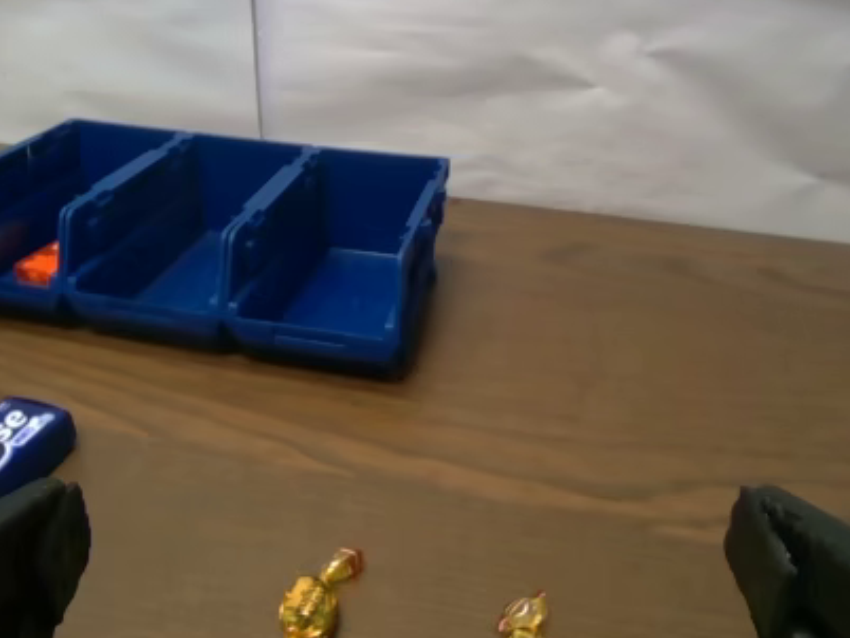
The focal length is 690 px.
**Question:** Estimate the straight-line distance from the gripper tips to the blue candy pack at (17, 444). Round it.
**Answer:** 11 inches

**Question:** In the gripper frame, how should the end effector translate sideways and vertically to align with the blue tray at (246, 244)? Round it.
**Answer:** 4 inches left / 4 inches down

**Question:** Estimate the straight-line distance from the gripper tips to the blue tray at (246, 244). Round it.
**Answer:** 12 inches

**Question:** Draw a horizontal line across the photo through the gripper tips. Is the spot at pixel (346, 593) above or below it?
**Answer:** below

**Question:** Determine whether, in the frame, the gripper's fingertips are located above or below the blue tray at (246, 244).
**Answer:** below

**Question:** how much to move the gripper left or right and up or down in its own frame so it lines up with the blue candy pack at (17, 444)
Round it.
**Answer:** 7 inches left / 5 inches down

